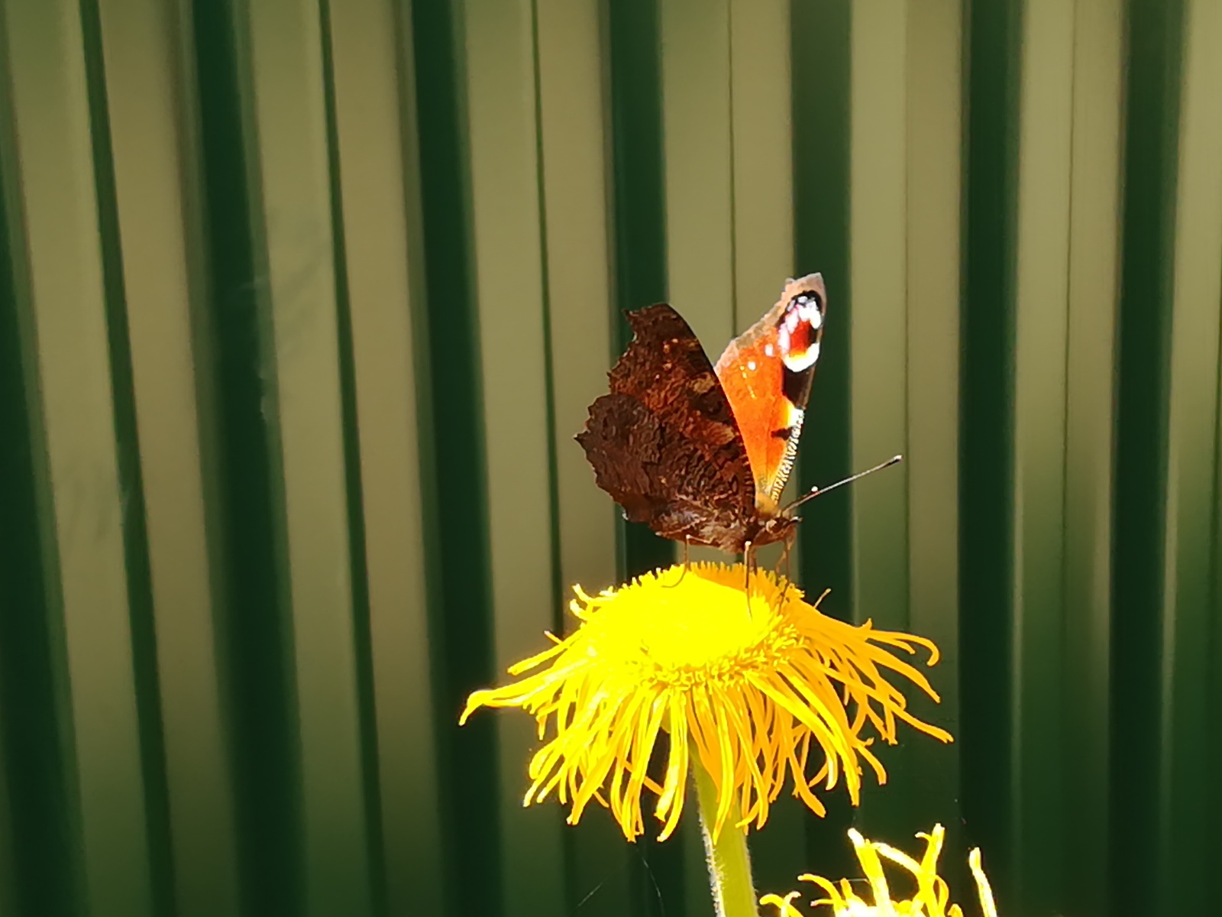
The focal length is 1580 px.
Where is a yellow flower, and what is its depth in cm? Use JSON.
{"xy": [709, 696], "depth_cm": 20.5}
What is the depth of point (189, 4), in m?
0.28
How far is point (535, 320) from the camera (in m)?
0.30
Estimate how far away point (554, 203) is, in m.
0.30
